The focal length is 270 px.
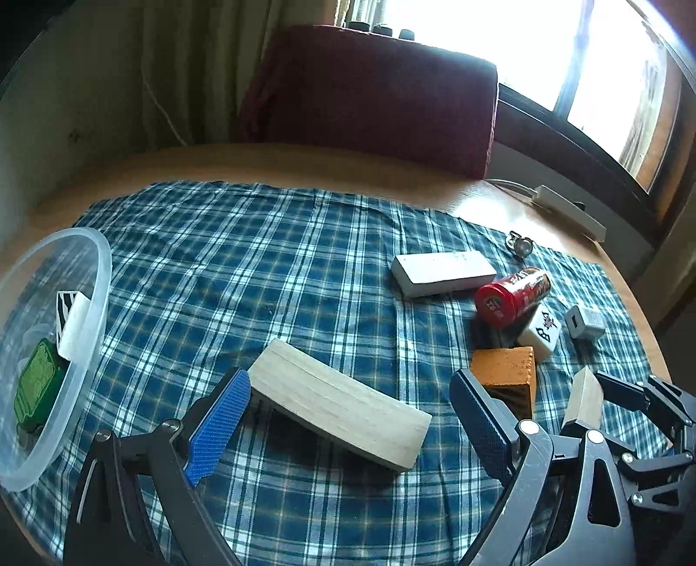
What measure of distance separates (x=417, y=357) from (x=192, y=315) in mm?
143

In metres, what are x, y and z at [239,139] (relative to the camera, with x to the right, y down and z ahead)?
(-0.233, -0.333, 0.468)

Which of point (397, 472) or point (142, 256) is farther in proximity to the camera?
point (142, 256)

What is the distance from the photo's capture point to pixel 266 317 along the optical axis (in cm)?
15.7

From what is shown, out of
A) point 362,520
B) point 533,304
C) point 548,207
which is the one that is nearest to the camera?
point 362,520

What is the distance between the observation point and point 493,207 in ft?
1.105

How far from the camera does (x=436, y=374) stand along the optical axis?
0.148 m

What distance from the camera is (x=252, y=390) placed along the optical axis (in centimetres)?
11.7

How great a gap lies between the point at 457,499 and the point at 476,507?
0.014 meters

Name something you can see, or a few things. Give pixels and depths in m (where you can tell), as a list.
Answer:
- striped white tile (72, 317)
- pale wooden block (339, 409): 0.113 m
- clear plastic bowl (102, 278)
- blue plaid cloth (260, 261): 0.190 m

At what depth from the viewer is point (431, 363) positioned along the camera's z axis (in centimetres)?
15.3

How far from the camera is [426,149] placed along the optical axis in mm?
408

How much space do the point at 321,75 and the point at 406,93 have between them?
15.5 cm

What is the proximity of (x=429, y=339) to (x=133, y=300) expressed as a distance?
0.209 meters

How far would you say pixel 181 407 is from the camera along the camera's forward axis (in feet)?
0.364

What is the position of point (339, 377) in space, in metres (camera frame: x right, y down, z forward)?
(-0.004, 0.039, 0.123)

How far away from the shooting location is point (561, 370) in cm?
16.0

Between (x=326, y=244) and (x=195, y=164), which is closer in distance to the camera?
(x=326, y=244)
